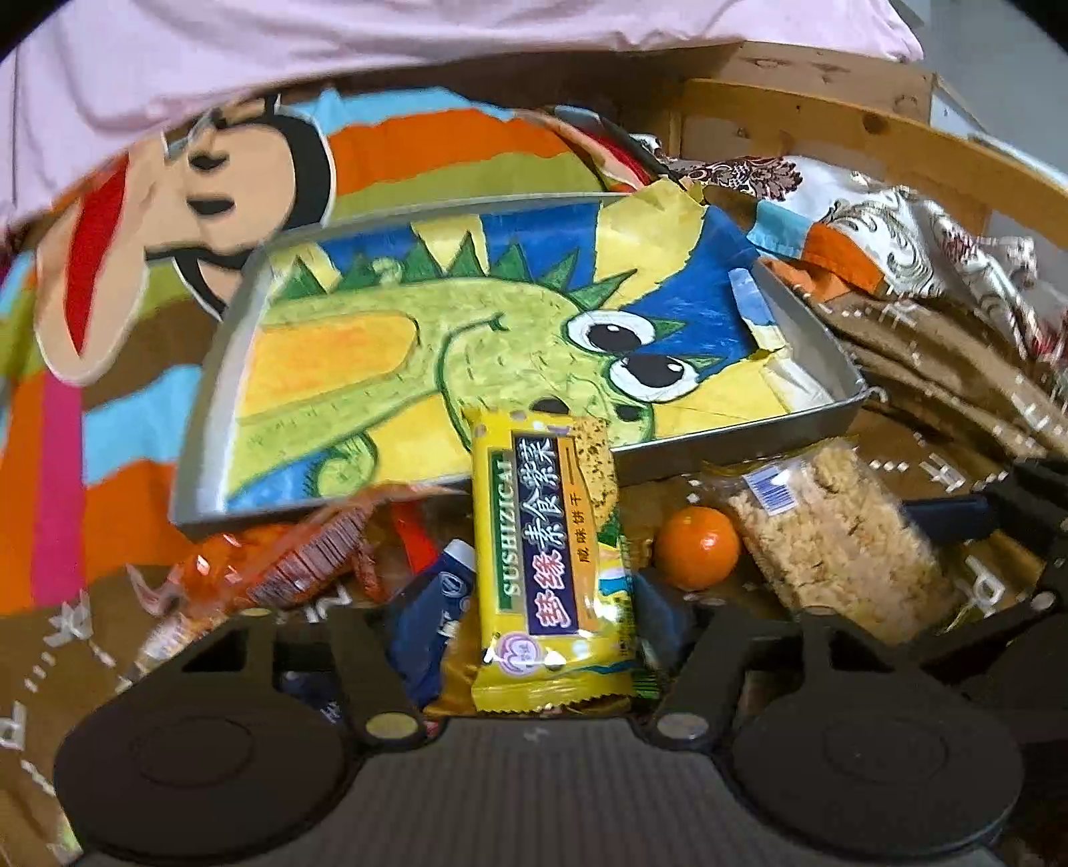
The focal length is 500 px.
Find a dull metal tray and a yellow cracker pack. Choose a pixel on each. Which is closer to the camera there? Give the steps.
Dull metal tray: at (539, 263), depth ≈ 34.7 cm
Yellow cracker pack: at (554, 582), depth ≈ 14.8 cm
Compare the depths: 14.8 < 34.7
Closer to the camera: yellow cracker pack
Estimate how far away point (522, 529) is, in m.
0.157
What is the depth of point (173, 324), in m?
0.268
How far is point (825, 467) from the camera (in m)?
0.184
